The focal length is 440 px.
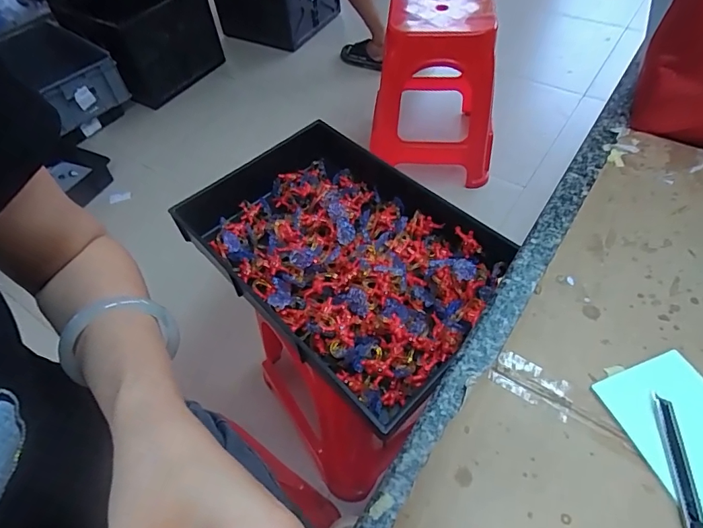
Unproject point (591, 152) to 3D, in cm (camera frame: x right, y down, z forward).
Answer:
(26.5, -12.3, 48.8)

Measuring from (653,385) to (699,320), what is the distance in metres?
0.087

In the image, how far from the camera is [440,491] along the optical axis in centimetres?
29.0

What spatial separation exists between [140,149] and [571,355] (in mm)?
2099

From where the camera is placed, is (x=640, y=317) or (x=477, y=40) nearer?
(x=640, y=317)

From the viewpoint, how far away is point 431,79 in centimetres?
167.1

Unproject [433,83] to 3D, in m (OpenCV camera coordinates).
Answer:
(0.316, -0.695, 1.703)

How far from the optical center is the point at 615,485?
0.284 meters

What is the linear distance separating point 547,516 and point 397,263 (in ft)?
1.244

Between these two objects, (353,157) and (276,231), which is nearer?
(276,231)

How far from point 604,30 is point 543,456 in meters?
2.757

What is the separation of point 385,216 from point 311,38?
2.091 meters

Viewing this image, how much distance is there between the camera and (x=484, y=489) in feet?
0.948

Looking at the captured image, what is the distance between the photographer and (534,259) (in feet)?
1.330

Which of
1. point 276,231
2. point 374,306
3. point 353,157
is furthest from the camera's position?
point 353,157

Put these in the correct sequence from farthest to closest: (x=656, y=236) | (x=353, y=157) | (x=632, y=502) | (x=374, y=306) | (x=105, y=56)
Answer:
(x=105, y=56)
(x=353, y=157)
(x=374, y=306)
(x=656, y=236)
(x=632, y=502)

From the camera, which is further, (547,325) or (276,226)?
(276,226)

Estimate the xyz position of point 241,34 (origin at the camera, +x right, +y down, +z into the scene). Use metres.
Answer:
(-0.640, -1.343, 2.586)

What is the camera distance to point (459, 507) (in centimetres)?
28.3

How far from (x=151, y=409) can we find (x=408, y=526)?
183mm

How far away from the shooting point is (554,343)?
13.57 inches

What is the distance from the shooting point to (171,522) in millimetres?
158

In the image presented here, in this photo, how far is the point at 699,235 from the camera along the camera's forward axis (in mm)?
403
